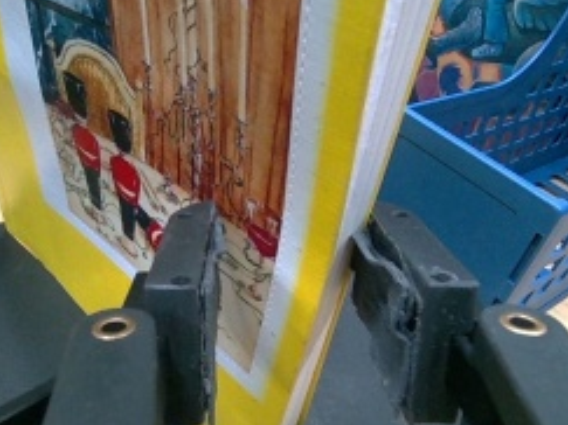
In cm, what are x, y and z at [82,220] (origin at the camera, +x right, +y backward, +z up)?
(-6.6, -16.2, -0.3)

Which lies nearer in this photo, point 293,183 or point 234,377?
point 293,183

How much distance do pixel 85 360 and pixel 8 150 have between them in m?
0.148

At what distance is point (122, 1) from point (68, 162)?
0.075m

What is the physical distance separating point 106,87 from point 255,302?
62mm

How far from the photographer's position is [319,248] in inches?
3.34

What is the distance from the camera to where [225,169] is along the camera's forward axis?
0.303ft

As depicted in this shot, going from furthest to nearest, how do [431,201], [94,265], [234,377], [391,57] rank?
1. [431,201]
2. [94,265]
3. [234,377]
4. [391,57]

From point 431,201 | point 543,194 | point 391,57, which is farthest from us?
point 431,201

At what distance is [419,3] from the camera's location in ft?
0.220

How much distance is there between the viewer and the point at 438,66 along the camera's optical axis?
0.335 m

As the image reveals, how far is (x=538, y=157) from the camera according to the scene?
378 millimetres

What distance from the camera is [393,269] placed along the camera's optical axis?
8.2 centimetres

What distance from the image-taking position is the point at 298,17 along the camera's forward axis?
7.0cm

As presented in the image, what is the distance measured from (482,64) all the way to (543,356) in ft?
1.009

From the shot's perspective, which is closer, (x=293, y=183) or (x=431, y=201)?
(x=293, y=183)

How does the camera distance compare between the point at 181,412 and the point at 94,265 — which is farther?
the point at 94,265

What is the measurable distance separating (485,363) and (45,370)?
0.141 m

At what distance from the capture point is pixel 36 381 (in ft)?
0.509

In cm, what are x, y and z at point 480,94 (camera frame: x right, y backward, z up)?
(10.1, -26.9, 6.1)

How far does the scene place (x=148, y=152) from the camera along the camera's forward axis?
113 mm

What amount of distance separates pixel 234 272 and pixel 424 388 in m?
0.041

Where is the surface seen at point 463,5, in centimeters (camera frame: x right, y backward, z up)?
(11.1, -32.1, 12.8)
